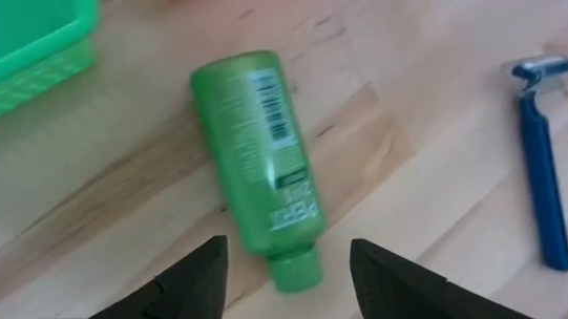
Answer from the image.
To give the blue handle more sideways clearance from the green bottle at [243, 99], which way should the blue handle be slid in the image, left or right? right
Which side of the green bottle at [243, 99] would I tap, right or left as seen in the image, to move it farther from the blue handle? right
